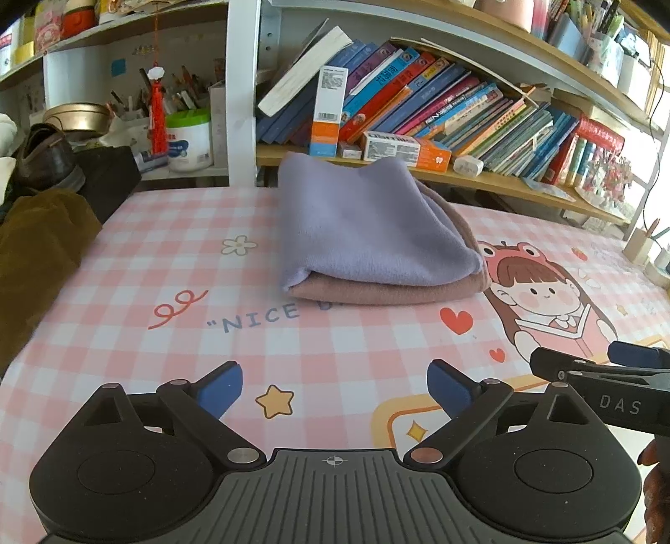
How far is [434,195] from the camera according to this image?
355 mm

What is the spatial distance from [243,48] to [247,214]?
0.228m

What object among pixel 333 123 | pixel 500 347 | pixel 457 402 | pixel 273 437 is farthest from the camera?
pixel 333 123

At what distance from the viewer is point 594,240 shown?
492 mm

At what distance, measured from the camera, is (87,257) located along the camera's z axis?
285 millimetres

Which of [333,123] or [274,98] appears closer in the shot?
[274,98]

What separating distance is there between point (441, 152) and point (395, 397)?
410 mm

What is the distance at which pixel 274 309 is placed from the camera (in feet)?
0.864

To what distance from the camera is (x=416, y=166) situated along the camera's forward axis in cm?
46.9

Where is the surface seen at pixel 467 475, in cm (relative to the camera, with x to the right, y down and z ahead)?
(2.6, 3.8, 5.1)

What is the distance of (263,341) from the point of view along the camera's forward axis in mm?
236

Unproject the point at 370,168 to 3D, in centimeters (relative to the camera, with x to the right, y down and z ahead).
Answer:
(4.5, -15.8, 38.7)

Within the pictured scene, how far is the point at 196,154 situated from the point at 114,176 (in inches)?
5.67

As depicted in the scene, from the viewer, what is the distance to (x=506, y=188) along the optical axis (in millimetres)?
489

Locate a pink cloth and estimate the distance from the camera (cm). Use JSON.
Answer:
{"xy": [389, 293], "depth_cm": 26.9}

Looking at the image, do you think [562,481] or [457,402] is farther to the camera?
[457,402]

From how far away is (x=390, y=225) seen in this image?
29.7cm

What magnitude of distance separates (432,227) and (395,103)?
0.292 meters
